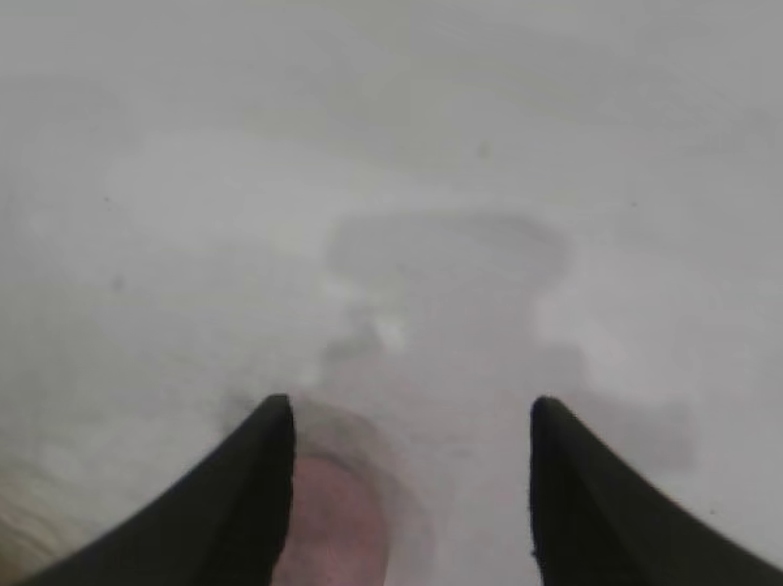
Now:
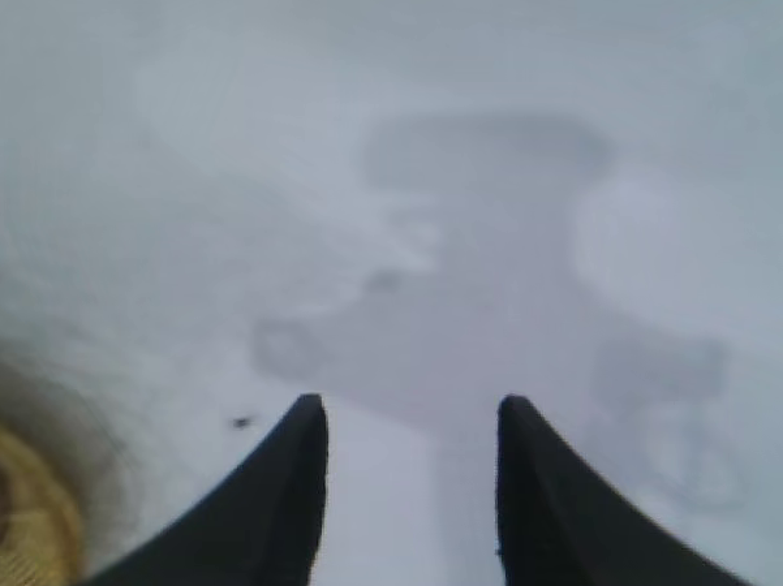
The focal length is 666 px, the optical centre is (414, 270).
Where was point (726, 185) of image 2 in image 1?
[729, 344]
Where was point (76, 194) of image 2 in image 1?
[75, 317]
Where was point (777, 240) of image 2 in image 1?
[778, 400]
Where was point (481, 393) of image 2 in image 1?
[483, 545]
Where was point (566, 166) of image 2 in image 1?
[574, 316]
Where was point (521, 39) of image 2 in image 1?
[534, 194]
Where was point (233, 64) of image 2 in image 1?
[252, 199]
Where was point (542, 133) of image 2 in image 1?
[552, 283]
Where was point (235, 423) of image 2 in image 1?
hidden
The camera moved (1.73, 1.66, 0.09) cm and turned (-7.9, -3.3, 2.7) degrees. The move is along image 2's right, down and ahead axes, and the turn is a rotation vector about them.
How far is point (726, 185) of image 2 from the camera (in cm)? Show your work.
In image 1: (729, 344)
Lens distortion: small
With the camera's turn undone = (729, 344) rotated by (7.9, 3.3, -2.7) degrees = (777, 236)
Shift in x = 777 − 726 = 51 px
Pixels from centre = 777 − 414 = 363 px
Depth = (focal length × move right − pixels from centre × move ahead) / shift = (666 × 1.73 − 363 × 0.09) / 51 = (1152.18 − 32.67) / 51 = 1119.51 / 51 = 22.0 cm
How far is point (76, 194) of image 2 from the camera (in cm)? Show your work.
In image 1: (75, 317)
Lens distortion: small
With the camera's turn undone = (75, 317) rotated by (7.9, 3.3, -2.7) degrees = (123, 240)
Shift in x = 123 − 76 = 47 px
Pixels from centre = 123 − 414 = -291 px
Depth = (focal length × move right − pixels from centre × move ahead) / shift = (666 × 1.73 − (-291) × 0.09) / 47 = (1152.18 − (-26.19)) / 47 = 1178.37 / 47 = 25.1 cm
